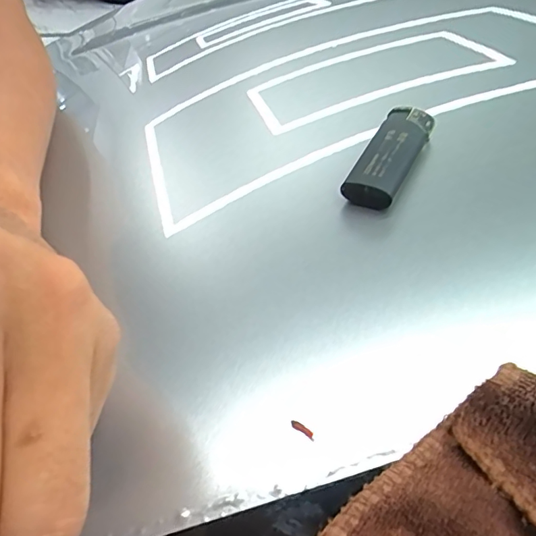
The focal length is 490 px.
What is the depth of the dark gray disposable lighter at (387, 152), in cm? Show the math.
Edges: (420, 109), (357, 206)
Physical span ≈ 5.5 cm
Span in pixels = √((420 − 357)² + (206 − 109)²) = 116 px
Distance = focal length × physical span / span in pixels = 490 × 5.5 / 116 = 23.2 cm
